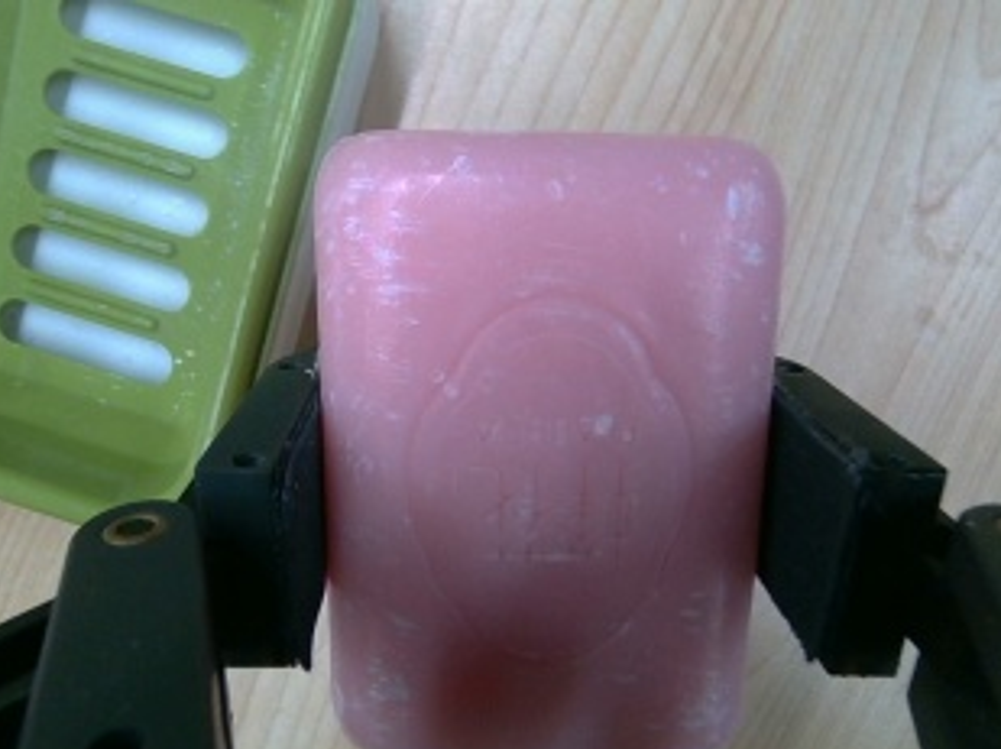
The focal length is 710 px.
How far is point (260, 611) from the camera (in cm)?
6.9
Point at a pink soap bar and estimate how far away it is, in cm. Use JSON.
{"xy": [549, 267], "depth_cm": 6.6}
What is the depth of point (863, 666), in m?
0.070
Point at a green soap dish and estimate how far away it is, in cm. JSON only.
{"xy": [66, 144], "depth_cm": 15.2}
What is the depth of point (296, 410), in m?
0.076
